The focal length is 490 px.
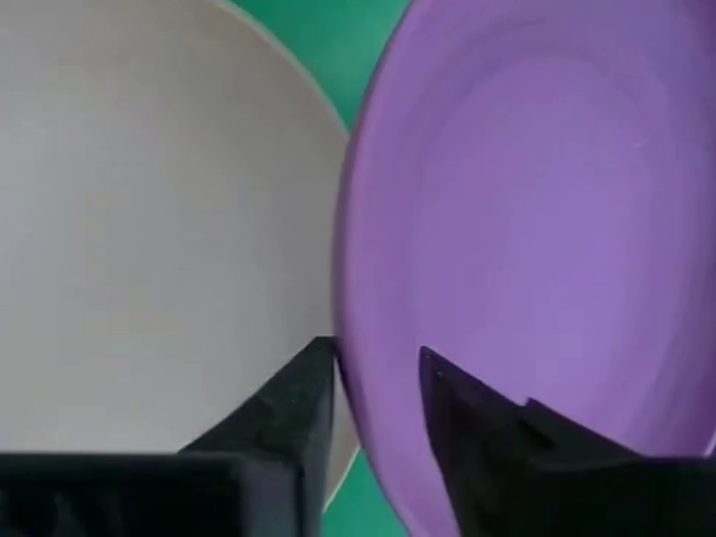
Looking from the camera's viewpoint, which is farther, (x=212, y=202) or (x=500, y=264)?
(x=212, y=202)

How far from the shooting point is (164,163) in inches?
6.75

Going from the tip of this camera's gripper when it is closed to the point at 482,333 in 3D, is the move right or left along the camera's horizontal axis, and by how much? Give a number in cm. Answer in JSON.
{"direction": "right", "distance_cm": 3.7}

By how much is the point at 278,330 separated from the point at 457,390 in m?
0.128

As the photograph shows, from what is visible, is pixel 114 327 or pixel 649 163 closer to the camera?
pixel 114 327

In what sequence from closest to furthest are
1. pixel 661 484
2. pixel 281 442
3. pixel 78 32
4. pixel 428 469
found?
pixel 661 484
pixel 281 442
pixel 428 469
pixel 78 32

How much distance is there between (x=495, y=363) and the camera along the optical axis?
0.160 metres

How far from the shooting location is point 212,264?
18.5 centimetres

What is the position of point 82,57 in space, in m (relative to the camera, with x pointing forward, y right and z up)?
(0.146, -0.087, 0.067)

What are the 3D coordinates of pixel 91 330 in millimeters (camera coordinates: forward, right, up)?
(148, -86, -20)

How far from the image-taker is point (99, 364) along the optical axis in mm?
149

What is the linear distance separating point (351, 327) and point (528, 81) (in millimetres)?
107

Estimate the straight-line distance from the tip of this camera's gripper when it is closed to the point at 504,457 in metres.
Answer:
0.048

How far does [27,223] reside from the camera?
138 mm

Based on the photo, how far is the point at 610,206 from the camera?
191 millimetres

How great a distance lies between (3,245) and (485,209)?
0.147 m

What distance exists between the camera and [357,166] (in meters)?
0.102

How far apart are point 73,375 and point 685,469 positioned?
156mm

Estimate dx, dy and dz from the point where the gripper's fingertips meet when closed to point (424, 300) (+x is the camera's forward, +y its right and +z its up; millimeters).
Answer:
(31, 17, 10)

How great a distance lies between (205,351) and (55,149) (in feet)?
0.277

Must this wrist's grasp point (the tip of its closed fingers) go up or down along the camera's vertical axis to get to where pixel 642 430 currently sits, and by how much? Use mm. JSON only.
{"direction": "down", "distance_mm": 43}

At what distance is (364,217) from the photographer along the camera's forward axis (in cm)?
10.4

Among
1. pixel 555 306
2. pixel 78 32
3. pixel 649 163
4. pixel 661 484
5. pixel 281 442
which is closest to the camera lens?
pixel 661 484

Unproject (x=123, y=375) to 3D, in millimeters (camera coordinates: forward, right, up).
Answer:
(154, -78, -35)

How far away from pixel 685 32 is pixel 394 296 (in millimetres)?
154

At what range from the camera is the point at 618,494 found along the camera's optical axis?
1.74 inches

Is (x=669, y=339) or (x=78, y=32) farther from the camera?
(x=669, y=339)
